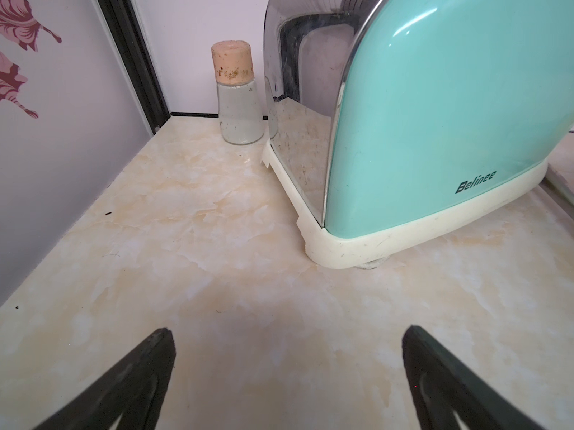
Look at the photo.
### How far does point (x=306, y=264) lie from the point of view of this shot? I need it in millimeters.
219

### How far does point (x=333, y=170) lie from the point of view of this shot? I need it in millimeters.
150

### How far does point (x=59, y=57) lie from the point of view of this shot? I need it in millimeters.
289

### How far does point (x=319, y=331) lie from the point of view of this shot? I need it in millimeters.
183

